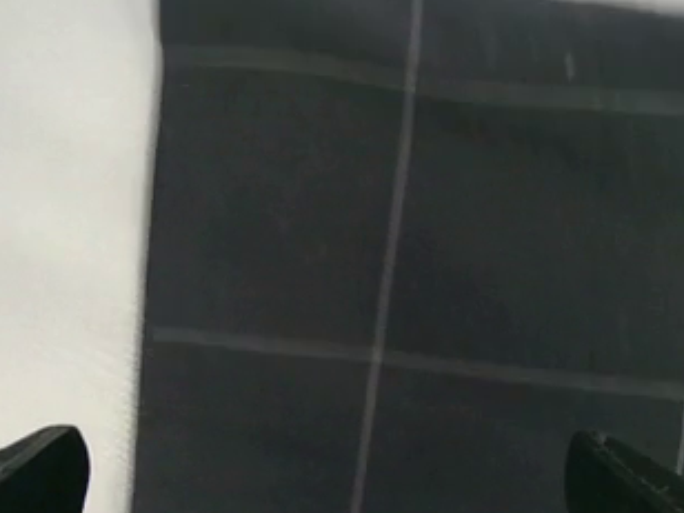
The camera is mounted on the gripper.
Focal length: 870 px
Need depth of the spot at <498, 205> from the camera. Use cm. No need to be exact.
27 centimeters

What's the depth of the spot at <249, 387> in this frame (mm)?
274 millimeters

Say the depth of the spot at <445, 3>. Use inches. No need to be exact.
10 inches

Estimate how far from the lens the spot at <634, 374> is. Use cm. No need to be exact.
26 centimeters

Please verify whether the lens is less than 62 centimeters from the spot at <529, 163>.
Yes

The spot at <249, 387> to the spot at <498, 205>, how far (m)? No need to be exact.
0.10 meters

